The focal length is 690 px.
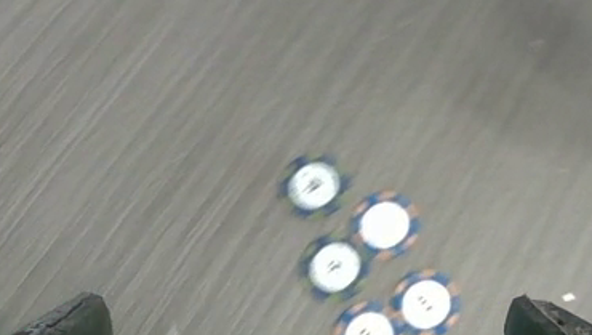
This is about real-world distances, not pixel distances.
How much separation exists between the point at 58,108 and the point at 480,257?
27.2 centimetres

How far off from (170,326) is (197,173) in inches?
3.62

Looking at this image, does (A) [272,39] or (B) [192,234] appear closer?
(B) [192,234]

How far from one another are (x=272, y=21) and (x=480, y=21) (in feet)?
0.46

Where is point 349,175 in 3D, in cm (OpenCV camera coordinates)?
(3.4, 0.5, 42.9)

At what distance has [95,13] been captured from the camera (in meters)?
0.45

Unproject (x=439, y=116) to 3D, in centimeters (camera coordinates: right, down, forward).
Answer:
(9.3, -3.3, 44.8)

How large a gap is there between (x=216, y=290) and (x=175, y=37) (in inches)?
6.44

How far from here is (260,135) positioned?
1.419 feet

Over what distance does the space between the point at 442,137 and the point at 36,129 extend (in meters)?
0.25

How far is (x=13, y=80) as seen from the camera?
43.1 centimetres

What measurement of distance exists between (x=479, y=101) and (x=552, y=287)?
129 mm

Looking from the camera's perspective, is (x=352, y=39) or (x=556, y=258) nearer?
(x=556, y=258)

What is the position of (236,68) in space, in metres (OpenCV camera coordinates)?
(-0.037, -0.062, 0.447)

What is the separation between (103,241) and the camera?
40.3 cm

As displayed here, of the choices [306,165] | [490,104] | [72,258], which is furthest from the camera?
[490,104]

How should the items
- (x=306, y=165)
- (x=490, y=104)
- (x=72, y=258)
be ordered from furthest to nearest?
(x=490, y=104) > (x=306, y=165) > (x=72, y=258)

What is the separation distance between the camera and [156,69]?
441mm

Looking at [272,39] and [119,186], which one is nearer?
[119,186]

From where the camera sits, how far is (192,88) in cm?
43.9

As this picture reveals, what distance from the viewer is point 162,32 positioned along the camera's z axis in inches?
17.71

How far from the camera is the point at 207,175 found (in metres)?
0.42

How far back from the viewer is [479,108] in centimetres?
45.2
